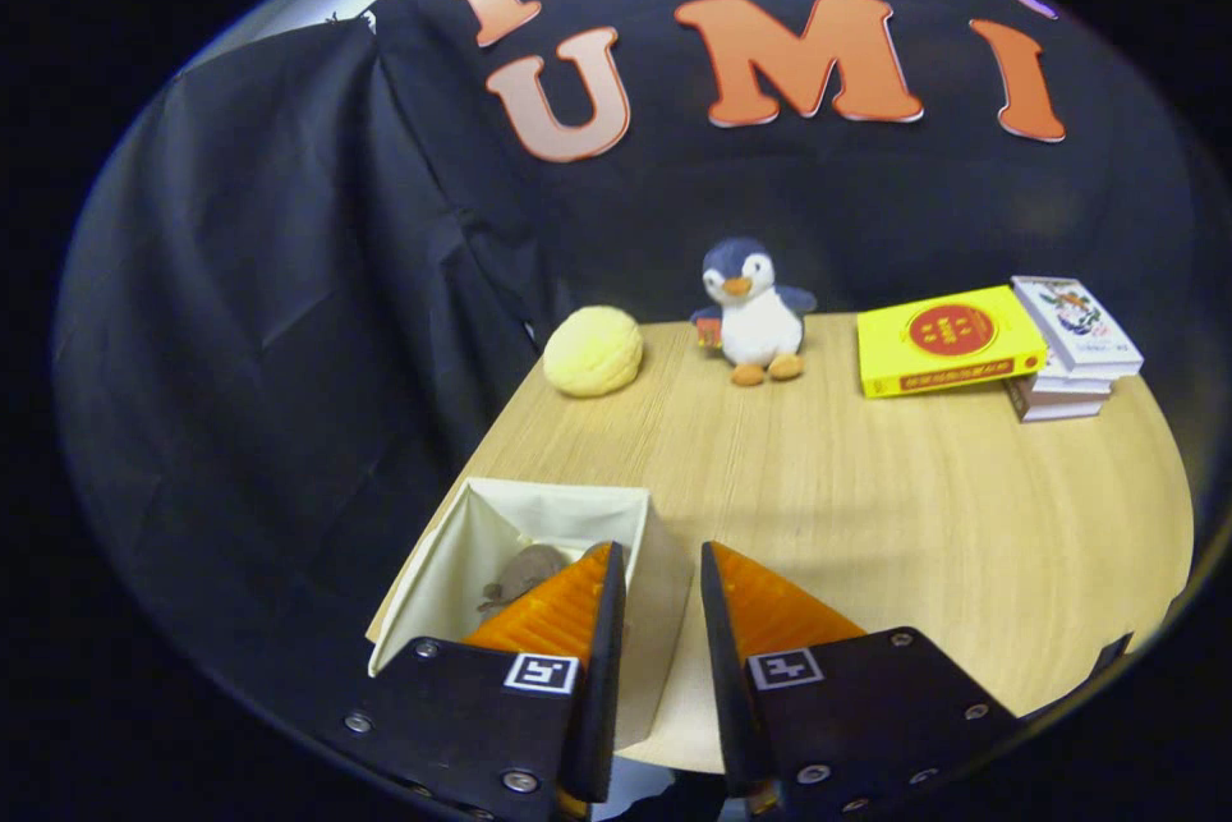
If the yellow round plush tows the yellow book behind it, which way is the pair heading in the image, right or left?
left
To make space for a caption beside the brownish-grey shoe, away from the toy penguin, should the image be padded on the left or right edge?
left
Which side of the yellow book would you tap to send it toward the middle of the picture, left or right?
right
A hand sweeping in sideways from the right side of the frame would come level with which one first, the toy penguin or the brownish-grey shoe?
the toy penguin
